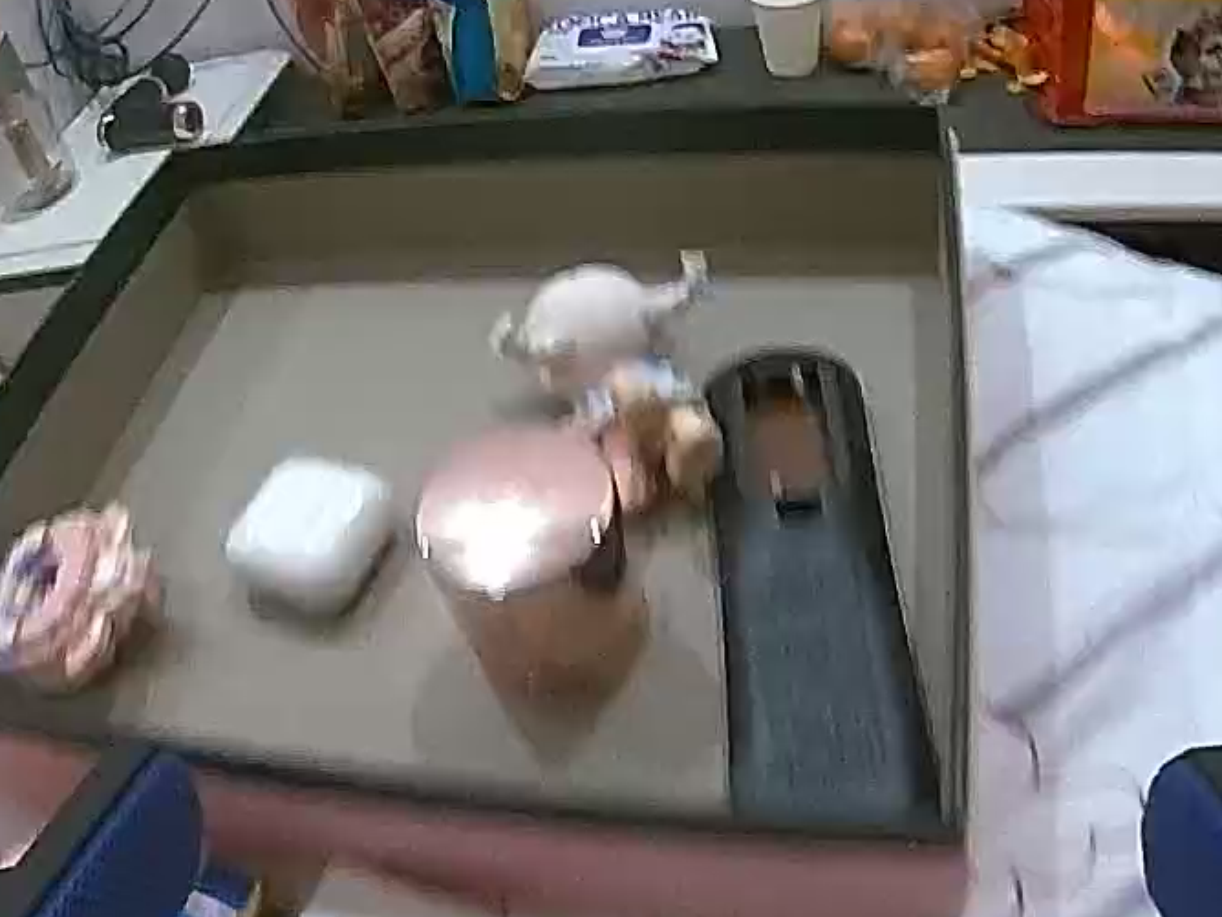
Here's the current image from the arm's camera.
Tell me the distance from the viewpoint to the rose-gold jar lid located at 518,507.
9.8 inches.
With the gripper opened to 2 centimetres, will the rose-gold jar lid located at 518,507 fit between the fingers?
No.
